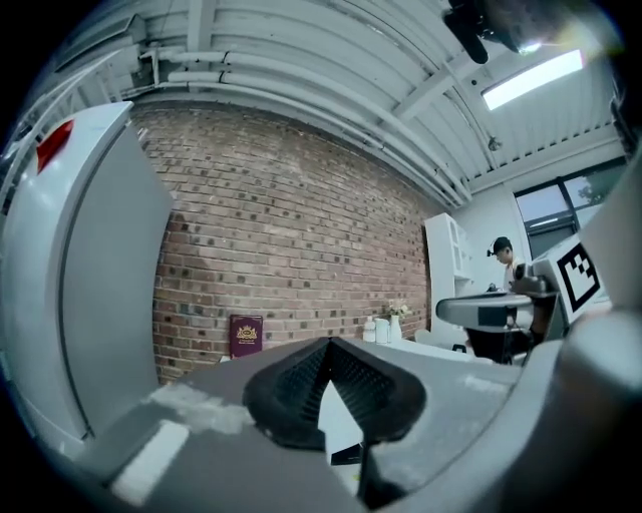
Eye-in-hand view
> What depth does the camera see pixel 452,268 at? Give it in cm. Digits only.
116.6
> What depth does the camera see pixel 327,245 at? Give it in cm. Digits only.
96.7
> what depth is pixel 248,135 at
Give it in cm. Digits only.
82.8
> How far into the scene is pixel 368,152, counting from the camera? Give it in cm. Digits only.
136.9
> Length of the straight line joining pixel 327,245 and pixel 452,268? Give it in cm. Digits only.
120.4
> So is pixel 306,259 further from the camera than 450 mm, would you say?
yep
